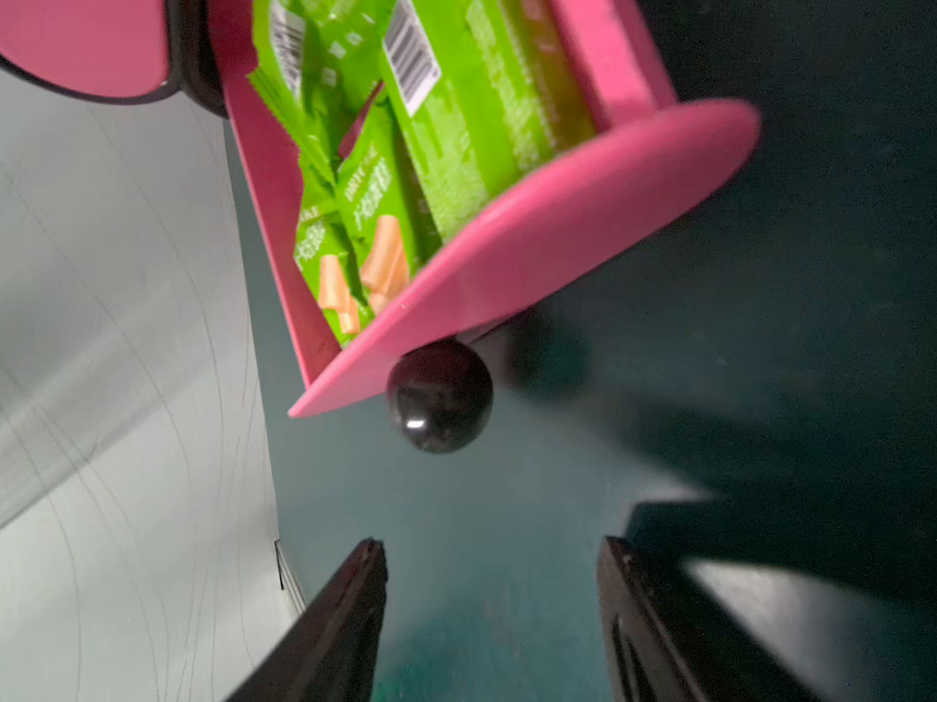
- What's the hand-relative offset to the black knob near (441,386)?
[A] 10 millimetres to the left / 37 millimetres down / 17 millimetres forward [B] 10 millimetres to the left / 37 millimetres up / 17 millimetres forward
- [B]
